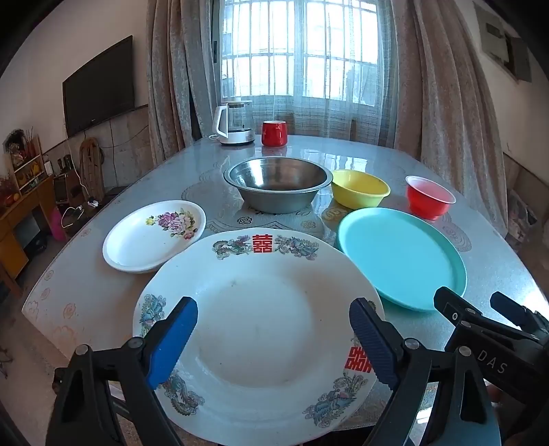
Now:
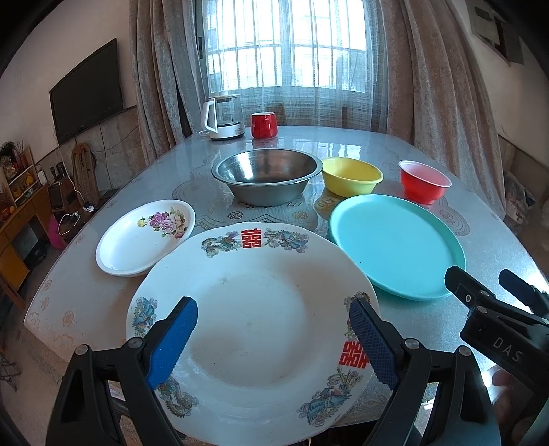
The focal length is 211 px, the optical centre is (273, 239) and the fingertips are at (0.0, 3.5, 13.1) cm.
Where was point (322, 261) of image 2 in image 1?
[331, 270]
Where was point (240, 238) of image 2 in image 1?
[251, 243]
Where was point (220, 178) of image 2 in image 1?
[231, 183]
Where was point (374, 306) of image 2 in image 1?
[379, 314]
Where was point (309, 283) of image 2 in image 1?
[317, 290]
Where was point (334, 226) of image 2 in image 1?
[342, 236]
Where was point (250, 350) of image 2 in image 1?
[257, 353]
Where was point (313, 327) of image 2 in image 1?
[319, 332]
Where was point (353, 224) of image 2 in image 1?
[360, 235]
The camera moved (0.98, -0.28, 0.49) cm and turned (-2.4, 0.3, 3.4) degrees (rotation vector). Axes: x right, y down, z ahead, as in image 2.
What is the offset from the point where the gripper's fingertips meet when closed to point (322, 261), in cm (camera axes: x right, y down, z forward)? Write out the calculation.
Same point in image 1: (331, 270)
Lens distortion: small
With the camera's turn undone = (331, 270) rotated by (2.4, -0.3, -3.4) degrees = (331, 258)
Shift in x = 331 - 322 = 9 px, too small to triangulate
Depth by eye ~ 18.7 cm
Right of the camera = (x - centre x) * depth / focal length = (322 - 273) * 18.7 / 211 = 4.3 cm
Down from the camera = (y - centre y) * depth / focal length = (261 - 239) * 18.7 / 211 = 1.9 cm
From the fingertips = (right, down, depth) - fingertips = (4.3, 1.9, 18.7) - (0.0, 3.5, 13.1) = (4.3, -1.6, 5.6) cm
Would closing now pinch that exact spot? no
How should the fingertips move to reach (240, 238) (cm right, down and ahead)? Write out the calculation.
Same point in image 1: (251, 243)
Lens distortion: small
With the camera's turn undone = (251, 243) rotated by (2.4, -0.3, -3.4) degrees = (250, 235)
Shift in x = 250 - 240 = 10 px
Pixels from centre = 250 - 273 = -23 px
Depth = (focal length * move right - pixels from centre * move ahead) / shift = (211 * 0.98 - (-23) * 0.49) / 10 = (206.78 - (-11.27)) / 10 = 218.05 / 10 = 21.8 cm
Right of the camera = (x - centre x) * depth / focal length = (240 - 273) * 21.8 / 211 = -3.4 cm
Down from the camera = (y - centre y) * depth / focal length = (238 - 239) * 21.8 / 211 = -0.1 cm
From the fingertips = (right, down, depth) - fingertips = (-3.4, -0.1, 21.8) - (0.0, 3.5, 13.1) = (-3.4, -3.6, 8.7) cm
Would closing now pinch that exact spot? no
